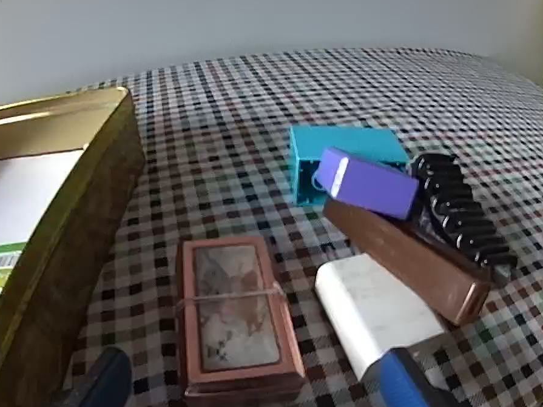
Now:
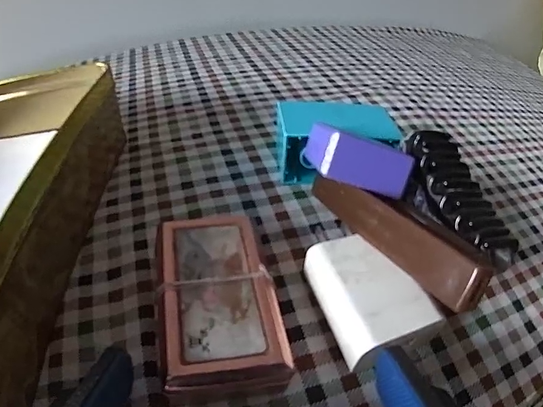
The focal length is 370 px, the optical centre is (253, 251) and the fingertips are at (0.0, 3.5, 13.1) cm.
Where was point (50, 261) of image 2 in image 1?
[75, 275]
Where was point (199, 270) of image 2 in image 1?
[217, 287]
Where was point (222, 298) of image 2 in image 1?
[238, 312]
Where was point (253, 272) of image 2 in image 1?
[268, 288]
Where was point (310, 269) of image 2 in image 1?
[321, 285]
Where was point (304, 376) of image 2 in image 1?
[314, 385]
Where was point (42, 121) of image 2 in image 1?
[64, 140]
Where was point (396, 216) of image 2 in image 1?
[401, 236]
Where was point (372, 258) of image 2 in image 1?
[379, 275]
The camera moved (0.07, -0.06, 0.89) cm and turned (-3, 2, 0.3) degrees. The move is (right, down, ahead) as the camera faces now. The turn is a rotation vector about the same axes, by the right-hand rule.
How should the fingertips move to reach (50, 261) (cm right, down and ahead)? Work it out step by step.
Same point in image 1: (75, 275)
Lens distortion: too large to triangulate
Estimated depth ≈ 12.1 cm
Right of the camera ≈ -7.5 cm
Down from the camera ≈ 0.4 cm
From the fingertips = (right, down, depth) - fingertips = (-7.5, 0.4, 12.1) - (0.0, 3.5, 13.1) = (-7.5, -3.1, -1.0) cm
Would the fingertips close on that exact spot? no
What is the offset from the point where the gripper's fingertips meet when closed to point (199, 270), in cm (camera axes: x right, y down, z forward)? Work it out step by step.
Same point in image 1: (217, 287)
Lens distortion: small
Without the rotation = (217, 287) rotated by (3, -2, -0.3) degrees = (204, 268)
Parallax in x = 204 - 199 = 5 px, too small to triangulate
Estimated depth ≈ 12.1 cm
Right of the camera = (x - centre x) · depth / focal length = (199 - 253) · 12.1 / 370 = -1.8 cm
Down from the camera = (y - centre y) · depth / focal length = (270 - 251) · 12.1 / 370 = 0.6 cm
From the fingertips = (right, down, depth) - fingertips = (-1.8, 0.6, 12.1) - (0.0, 3.5, 13.1) = (-1.8, -2.9, -1.0) cm
Would the fingertips close on that exact spot? no
